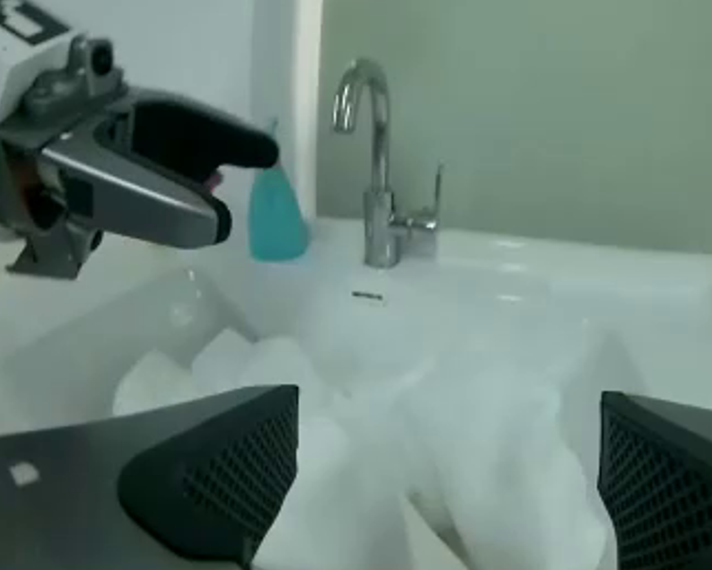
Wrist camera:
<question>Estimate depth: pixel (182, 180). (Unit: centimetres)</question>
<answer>14.0 cm</answer>
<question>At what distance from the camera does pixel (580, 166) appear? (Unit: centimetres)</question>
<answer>45.3 cm</answer>
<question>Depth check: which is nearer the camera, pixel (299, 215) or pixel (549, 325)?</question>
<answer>pixel (549, 325)</answer>
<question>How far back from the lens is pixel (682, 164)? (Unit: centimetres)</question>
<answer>36.4 cm</answer>
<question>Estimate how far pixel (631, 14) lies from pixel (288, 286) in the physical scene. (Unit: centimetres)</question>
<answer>68.5 cm</answer>
